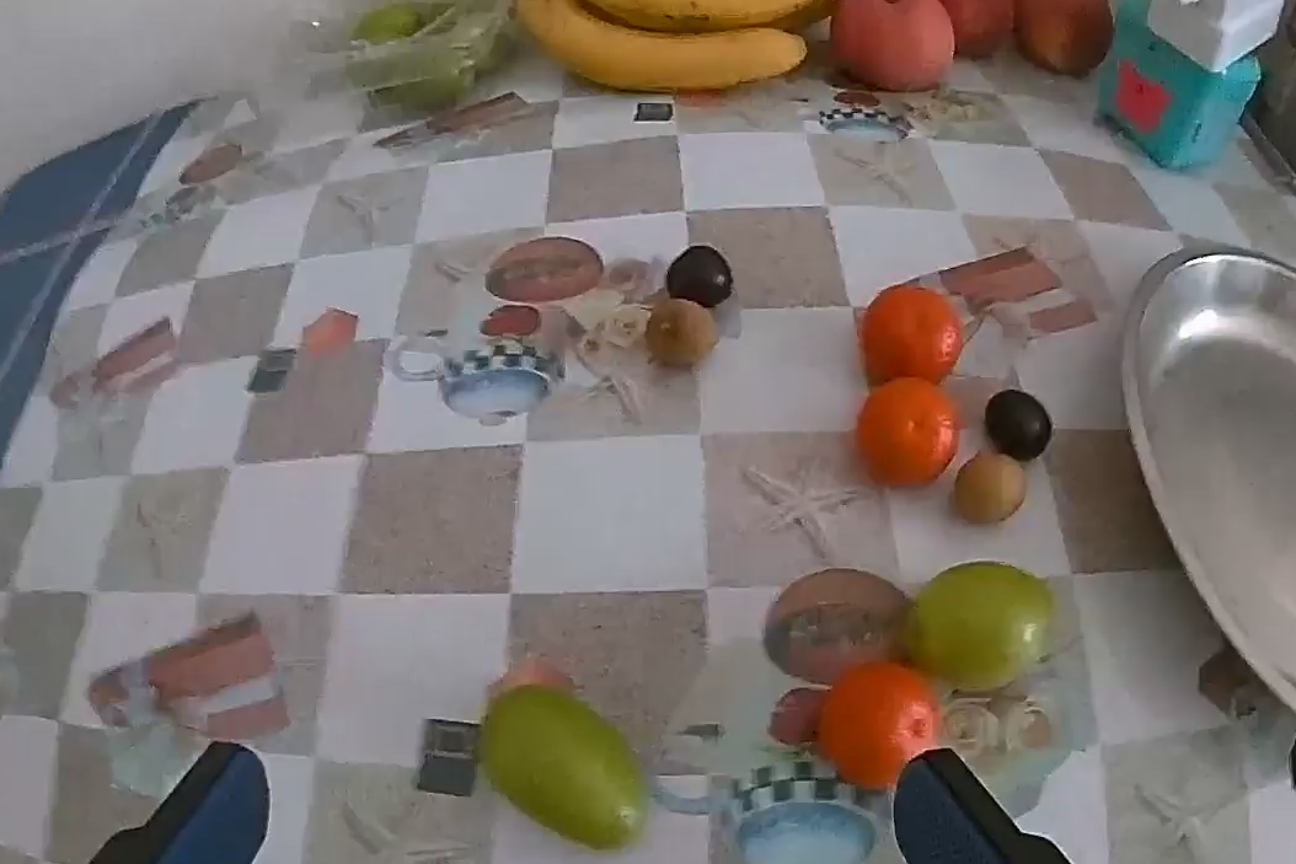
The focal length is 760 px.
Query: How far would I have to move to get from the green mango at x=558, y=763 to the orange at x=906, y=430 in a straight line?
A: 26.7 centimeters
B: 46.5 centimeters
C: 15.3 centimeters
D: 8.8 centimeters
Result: C
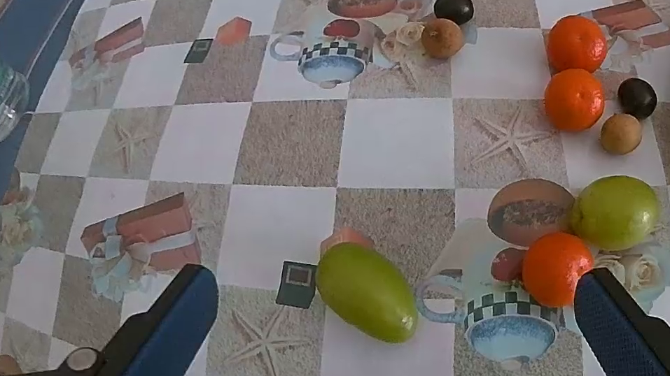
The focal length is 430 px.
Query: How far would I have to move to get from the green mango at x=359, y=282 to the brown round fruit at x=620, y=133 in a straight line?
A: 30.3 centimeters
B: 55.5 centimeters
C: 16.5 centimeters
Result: C
